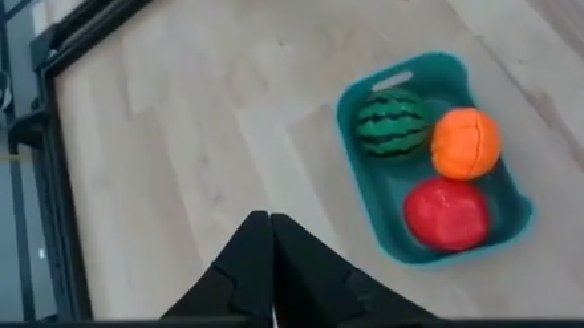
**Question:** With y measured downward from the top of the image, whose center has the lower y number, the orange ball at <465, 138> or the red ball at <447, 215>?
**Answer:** the orange ball

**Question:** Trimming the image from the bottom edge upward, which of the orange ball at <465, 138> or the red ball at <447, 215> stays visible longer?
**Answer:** the orange ball

